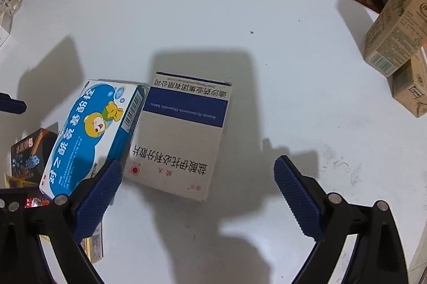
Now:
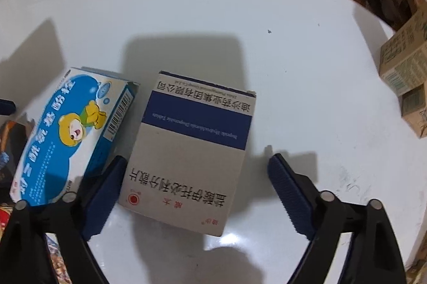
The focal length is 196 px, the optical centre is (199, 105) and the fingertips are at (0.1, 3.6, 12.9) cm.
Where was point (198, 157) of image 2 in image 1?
[185, 134]
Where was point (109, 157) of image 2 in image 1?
[126, 143]
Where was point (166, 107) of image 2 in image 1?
[161, 98]
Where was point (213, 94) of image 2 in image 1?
[197, 86]
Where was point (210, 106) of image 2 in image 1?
[194, 95]
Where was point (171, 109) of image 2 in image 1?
[165, 99]
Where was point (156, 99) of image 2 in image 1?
[154, 93]
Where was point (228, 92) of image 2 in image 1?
[208, 83]
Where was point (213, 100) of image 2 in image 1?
[196, 90]
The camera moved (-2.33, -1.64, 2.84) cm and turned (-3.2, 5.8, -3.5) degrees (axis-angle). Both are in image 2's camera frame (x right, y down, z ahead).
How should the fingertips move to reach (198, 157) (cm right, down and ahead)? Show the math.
In image 1: (185, 134)
Lens distortion: small
Corrected for the turn = (185, 134) rotated by (3.2, -5.8, 3.5) degrees = (164, 122)
Parallax in y = 122 − 157 = -35 px
Pixels from centre = 122 − 105 = 17 px
Depth = (focal length × move down − pixels from centre × move ahead) ÷ parallax = (196 × (-1.64) − 17 × 2.84) ÷ (-35) = (-321.44 − 48.28) ÷ (-35) = -369.72 ÷ (-35) = 10.6 cm
Right of the camera = (x − centre x) × depth ÷ focal length = (198 − 199) × 10.6 ÷ 196 = -0.1 cm
Down from the camera = (y − centre y) × depth ÷ focal length = (157 − 105) × 10.6 ÷ 196 = 2.8 cm
From the fingertips = (right, down, depth) − fingertips = (-0.1, 2.8, 10.6) − (0.1, 3.6, 12.9) = (-0.2, -0.8, -2.3) cm
Between the fingers? maybe
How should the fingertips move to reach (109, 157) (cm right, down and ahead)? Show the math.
In image 1: (126, 143)
Lens distortion: too large to triangulate
Depth by eye ≈ 12.0 cm
Right of the camera ≈ -6.2 cm
Down from the camera ≈ 3.5 cm
From the fingertips = (right, down, depth) − fingertips = (-6.2, 3.5, 12.0) − (0.1, 3.6, 12.9) = (-6.3, -0.1, -0.9) cm
Between the fingers? no
